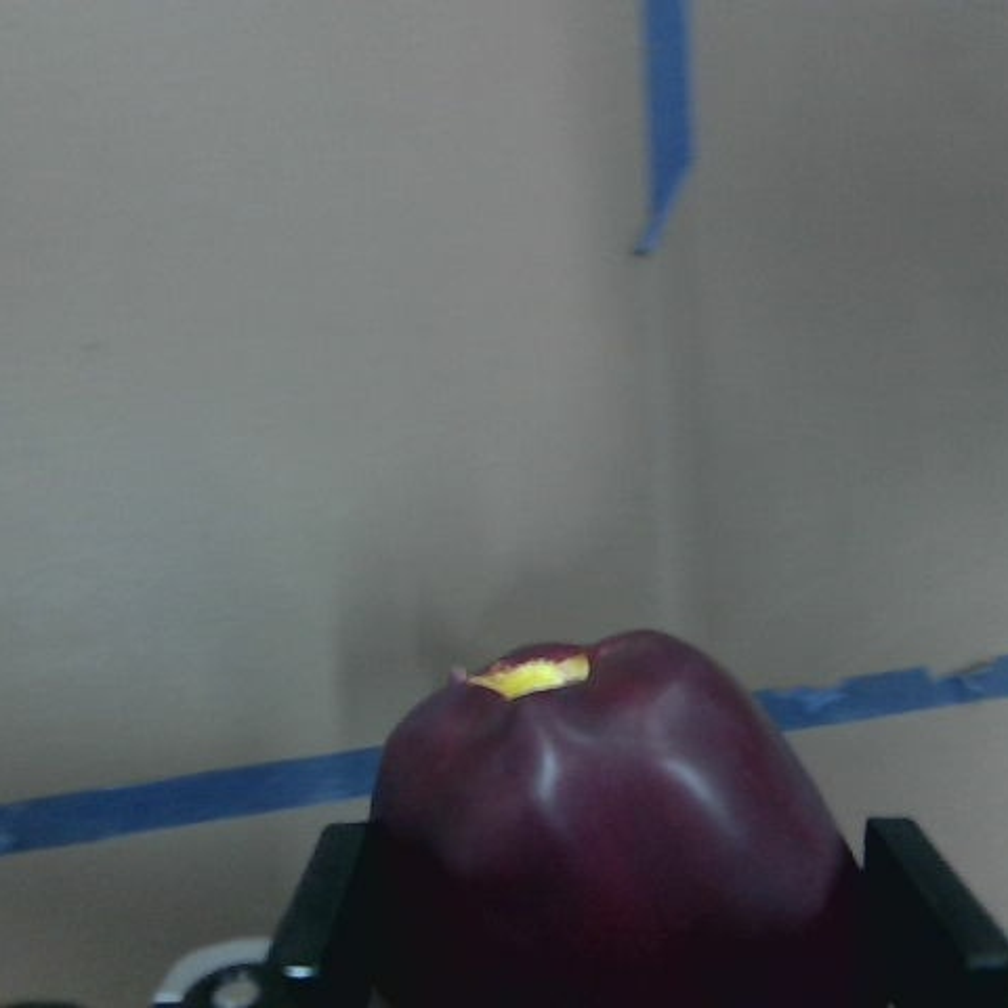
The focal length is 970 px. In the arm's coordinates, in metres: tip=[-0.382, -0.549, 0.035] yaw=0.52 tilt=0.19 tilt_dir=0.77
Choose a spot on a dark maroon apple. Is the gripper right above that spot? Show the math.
Dark maroon apple: at (605, 834)
Where the gripper would land: (614, 856)
Offset right in the image ≈ -0.009 m
Offset up in the image ≈ 0.015 m
Image right, in the arm's axes = (cos(yaw), sin(yaw)) = (cos(0.52), sin(0.52)) = (0.868, 0.497)
Image up, in the arm's axes = (-sin(yaw), cos(yaw)) = (-0.497, 0.868)
Move = offset right * image right + offset up * image up = -0.009 * (0.868, 0.497) + 0.015 * (-0.497, 0.868) = (-0.015, 0.009) m
Goal = tip + move = (-0.382, -0.549) + (-0.015, 0.009) = (-0.397, -0.540) m
Length of the move = sqrt((-0.015)^2 + 0.009^2) = 0.017 m
Lined up (within 0.02 m)? 0.017 < 0.02, so yes
